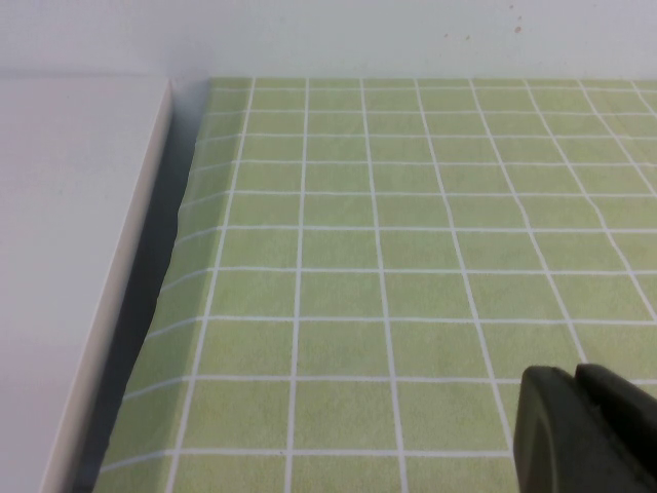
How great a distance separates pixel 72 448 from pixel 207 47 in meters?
0.375

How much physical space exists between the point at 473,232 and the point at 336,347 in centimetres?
13.1

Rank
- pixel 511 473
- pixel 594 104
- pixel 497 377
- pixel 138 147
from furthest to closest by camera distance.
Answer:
pixel 594 104, pixel 138 147, pixel 497 377, pixel 511 473

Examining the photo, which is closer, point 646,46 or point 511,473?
point 511,473

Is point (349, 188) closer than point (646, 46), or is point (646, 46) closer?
point (349, 188)

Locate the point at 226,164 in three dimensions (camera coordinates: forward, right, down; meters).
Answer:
(0.454, -0.072, -0.066)

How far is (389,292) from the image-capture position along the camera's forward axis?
0.350m

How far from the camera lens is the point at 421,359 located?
312 mm

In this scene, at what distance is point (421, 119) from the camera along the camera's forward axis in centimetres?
50.8

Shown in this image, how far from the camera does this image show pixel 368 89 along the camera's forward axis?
21.61 inches

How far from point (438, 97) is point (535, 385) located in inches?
18.43

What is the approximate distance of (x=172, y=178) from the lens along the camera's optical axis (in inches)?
23.48

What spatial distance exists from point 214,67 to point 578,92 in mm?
323

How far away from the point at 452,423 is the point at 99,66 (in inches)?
17.88

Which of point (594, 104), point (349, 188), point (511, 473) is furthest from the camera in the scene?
point (594, 104)

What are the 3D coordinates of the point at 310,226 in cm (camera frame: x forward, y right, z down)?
(39.7, -0.9, -1.8)

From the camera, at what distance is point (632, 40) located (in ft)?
1.793

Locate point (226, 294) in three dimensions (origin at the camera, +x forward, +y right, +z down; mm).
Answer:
(348, -55, 22)

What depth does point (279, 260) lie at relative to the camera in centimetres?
37.1

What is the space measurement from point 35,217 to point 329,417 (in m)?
0.244

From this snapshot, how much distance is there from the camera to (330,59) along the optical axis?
1.830ft

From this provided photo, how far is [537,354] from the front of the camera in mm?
316

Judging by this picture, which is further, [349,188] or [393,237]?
[349,188]
